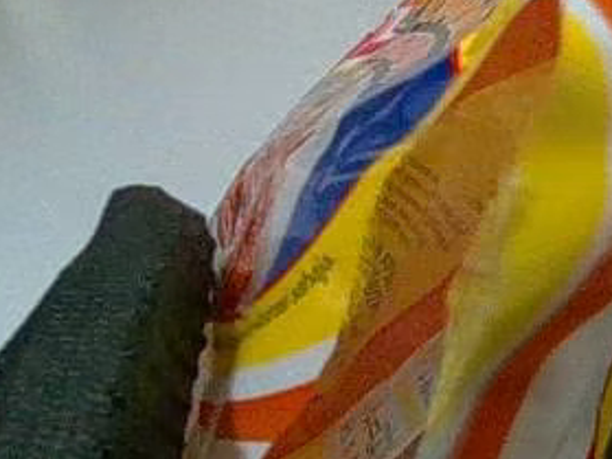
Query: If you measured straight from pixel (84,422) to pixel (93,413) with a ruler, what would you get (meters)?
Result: 0.001 meters
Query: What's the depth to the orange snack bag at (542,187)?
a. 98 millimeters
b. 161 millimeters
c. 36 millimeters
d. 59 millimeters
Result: d
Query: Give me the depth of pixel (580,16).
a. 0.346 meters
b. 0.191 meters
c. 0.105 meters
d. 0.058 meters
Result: d
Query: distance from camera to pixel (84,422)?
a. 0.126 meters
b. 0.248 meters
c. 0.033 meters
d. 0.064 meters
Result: d
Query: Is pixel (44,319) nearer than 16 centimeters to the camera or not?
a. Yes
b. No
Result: a
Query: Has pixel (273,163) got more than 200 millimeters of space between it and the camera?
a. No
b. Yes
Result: a
